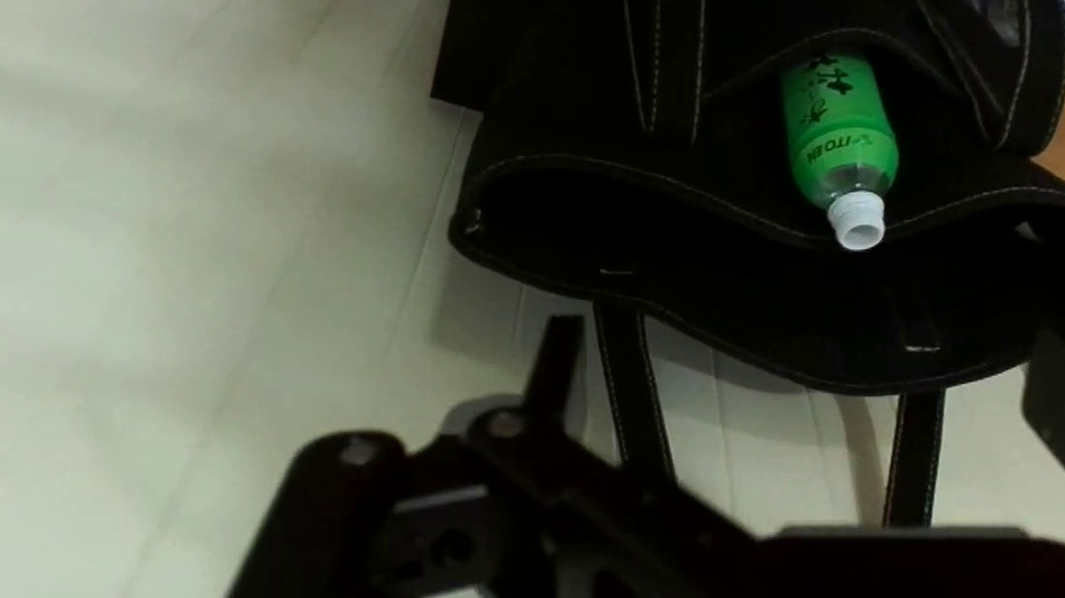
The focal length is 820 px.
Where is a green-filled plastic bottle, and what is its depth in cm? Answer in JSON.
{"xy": [838, 129], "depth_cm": 49.2}
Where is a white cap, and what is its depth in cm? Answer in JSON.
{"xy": [859, 211], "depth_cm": 47.3}
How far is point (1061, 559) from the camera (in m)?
0.094
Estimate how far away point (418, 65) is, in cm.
86.8
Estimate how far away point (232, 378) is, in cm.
52.2
